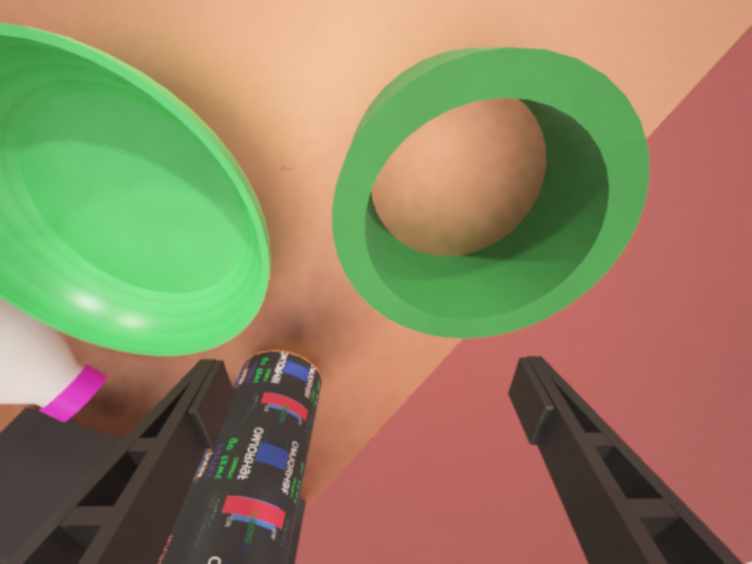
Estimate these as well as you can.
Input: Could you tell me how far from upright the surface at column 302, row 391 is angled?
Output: 0 deg.
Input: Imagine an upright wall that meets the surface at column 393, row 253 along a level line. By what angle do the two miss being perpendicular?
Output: 90 deg.
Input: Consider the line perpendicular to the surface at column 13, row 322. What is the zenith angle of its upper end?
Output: 88 deg.
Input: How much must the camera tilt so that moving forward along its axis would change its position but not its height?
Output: 55 deg.
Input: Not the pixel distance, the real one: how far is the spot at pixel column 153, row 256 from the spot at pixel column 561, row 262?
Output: 189 mm.
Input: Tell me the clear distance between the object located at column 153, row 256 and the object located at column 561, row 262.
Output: 30 mm.
